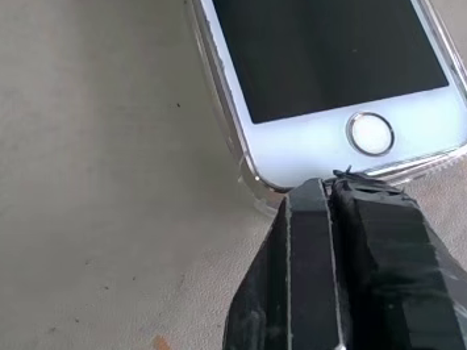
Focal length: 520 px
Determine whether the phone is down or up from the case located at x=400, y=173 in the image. Up.
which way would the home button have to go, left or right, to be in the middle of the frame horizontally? Left.
